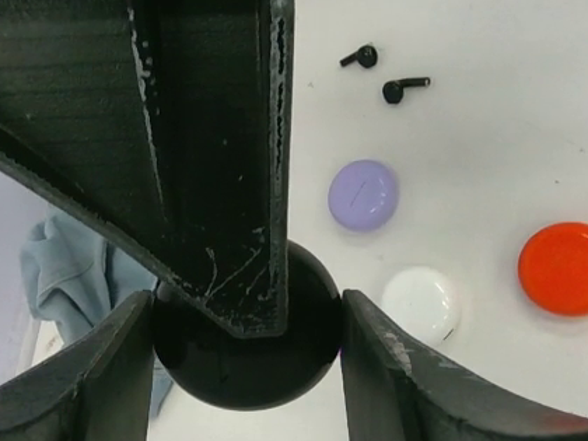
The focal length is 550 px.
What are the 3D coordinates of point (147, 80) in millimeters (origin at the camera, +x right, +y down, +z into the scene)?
(-24, -23, 89)

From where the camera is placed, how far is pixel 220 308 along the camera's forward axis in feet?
0.39

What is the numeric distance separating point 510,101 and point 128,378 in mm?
302

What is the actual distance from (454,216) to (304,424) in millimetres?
171

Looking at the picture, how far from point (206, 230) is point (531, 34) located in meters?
0.31

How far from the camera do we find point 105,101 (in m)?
0.09

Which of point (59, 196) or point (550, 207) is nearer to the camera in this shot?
point (59, 196)

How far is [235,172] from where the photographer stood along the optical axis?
0.332 ft

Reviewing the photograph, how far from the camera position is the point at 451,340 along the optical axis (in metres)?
0.33

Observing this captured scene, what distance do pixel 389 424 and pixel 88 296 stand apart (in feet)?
1.38

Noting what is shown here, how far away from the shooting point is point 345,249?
1.265 feet

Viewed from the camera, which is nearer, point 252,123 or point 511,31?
point 252,123

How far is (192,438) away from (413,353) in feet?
1.23

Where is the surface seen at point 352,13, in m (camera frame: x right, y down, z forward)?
(0.045, -0.162, 0.434)

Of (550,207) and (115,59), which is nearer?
(115,59)

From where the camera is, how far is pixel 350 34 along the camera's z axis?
1.410ft

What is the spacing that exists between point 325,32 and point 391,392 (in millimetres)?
395

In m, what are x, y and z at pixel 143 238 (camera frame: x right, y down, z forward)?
(-0.030, 0.004, 0.107)

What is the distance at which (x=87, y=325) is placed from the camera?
460mm

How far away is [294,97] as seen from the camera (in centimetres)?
45.1

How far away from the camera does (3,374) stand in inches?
23.02

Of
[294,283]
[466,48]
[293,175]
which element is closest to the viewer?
[294,283]

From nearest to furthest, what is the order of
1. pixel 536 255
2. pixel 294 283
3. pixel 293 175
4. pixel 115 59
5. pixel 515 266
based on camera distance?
1. pixel 115 59
2. pixel 294 283
3. pixel 536 255
4. pixel 515 266
5. pixel 293 175
